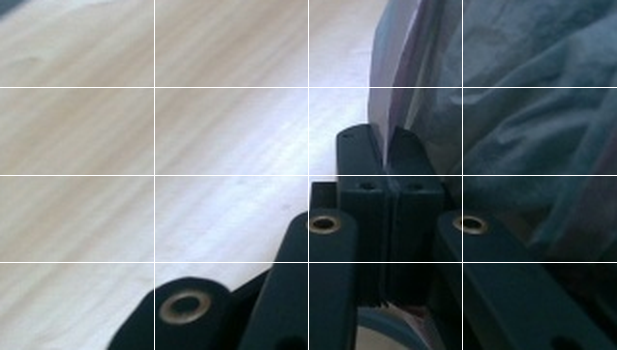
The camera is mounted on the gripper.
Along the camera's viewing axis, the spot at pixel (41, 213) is 295 mm out.
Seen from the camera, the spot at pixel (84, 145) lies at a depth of 308 mm.
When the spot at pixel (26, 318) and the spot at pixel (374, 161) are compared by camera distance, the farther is the spot at pixel (26, 318).
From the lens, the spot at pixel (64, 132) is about 309 mm away.
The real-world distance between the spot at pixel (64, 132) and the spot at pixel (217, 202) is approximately 118 mm.
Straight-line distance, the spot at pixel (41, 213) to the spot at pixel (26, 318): 66 mm.
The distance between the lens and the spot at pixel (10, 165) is 301 mm.
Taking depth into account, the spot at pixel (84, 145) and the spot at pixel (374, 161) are 270 mm apart.
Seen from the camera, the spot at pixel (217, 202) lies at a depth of 304 mm.
